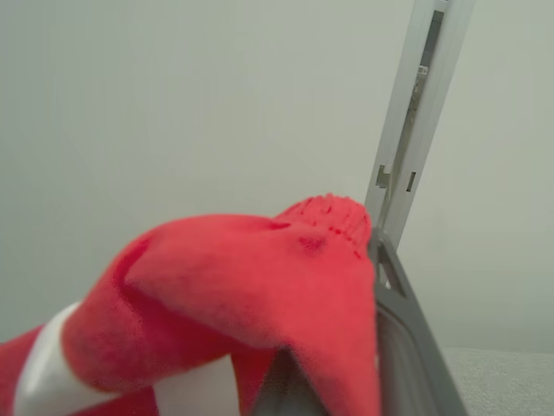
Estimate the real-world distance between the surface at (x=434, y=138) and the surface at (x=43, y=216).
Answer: approx. 634 millimeters
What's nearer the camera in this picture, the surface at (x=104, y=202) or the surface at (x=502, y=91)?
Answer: the surface at (x=502, y=91)
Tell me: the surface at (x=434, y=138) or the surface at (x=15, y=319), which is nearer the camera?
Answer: the surface at (x=434, y=138)
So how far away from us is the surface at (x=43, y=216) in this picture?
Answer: approx. 677 millimeters
